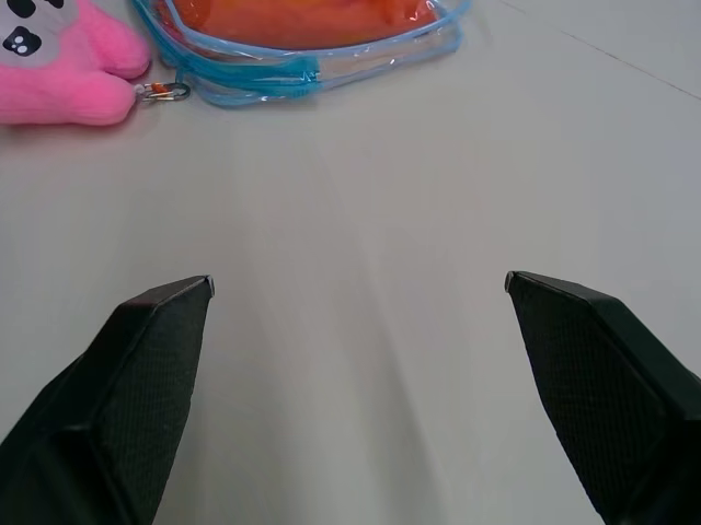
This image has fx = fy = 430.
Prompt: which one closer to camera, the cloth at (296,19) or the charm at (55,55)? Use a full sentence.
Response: Measured from the camera, the closer of the cloth at (296,19) and the charm at (55,55) is the charm.

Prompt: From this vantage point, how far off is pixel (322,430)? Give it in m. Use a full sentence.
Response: The estimated depth of pixel (322,430) from the camera is 0.148 metres.

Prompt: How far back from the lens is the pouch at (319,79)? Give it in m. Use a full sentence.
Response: The z-distance from the camera to the pouch at (319,79) is 0.241 metres.

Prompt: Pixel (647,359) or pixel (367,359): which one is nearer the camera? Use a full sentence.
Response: Measured from the camera, the closer of pixel (647,359) and pixel (367,359) is pixel (647,359).

